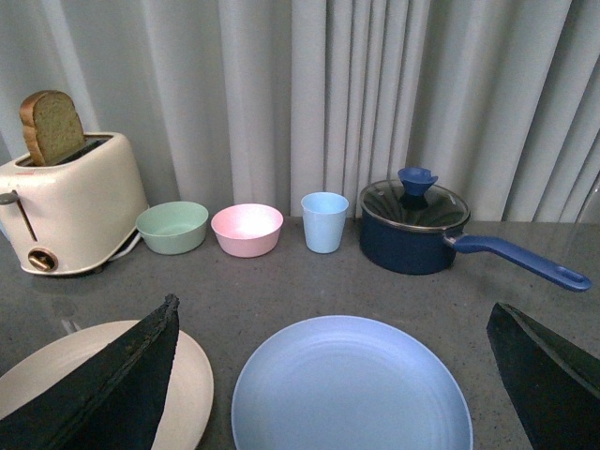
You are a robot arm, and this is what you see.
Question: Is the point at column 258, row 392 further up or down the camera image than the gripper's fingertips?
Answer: down

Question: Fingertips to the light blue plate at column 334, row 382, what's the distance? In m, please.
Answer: 0.331m

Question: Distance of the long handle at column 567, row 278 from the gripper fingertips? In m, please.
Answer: 0.428m

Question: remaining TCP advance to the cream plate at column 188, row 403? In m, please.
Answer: 0.153m

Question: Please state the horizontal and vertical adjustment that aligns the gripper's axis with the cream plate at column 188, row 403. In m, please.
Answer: 0.118m to the left; 0.260m down

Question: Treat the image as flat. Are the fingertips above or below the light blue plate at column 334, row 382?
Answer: above

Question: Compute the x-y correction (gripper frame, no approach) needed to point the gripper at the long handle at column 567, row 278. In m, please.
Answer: 0.290m to the right; 0.185m down

